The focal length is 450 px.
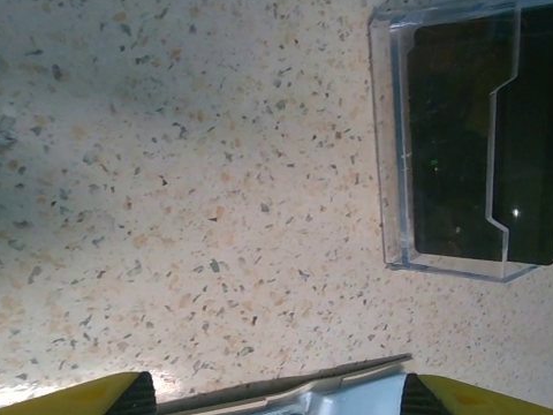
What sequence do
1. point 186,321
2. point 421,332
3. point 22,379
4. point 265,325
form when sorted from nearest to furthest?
point 22,379 → point 186,321 → point 265,325 → point 421,332

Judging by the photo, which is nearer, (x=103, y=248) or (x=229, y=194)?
(x=103, y=248)

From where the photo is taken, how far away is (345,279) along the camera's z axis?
0.189 meters

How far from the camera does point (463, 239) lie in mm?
183

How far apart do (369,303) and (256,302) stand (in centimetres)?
6.4

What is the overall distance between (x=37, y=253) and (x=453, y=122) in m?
0.147

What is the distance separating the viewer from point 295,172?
0.162 metres

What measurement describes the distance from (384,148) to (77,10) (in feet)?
0.401

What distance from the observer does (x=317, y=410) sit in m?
0.187

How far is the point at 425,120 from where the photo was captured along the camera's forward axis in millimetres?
177

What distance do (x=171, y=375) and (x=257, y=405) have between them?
0.145 ft

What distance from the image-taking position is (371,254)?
0.643 feet

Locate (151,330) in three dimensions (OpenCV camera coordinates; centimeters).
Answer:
(-4.0, 3.9, 14.0)

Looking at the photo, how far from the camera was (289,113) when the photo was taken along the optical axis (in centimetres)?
15.5

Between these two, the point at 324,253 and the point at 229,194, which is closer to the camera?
the point at 229,194

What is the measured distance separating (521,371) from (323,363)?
219mm

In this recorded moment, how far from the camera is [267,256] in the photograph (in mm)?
162

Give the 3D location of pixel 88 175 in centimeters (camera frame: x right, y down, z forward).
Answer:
(-5.0, -0.8, 12.0)

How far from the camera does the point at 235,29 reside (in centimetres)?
13.7

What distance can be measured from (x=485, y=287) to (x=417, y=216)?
10.6 centimetres

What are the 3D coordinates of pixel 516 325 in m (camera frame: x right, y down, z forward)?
(0.166, 0.081, 0.305)

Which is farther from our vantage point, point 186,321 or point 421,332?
point 421,332

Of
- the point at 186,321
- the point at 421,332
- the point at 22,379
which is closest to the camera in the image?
the point at 22,379
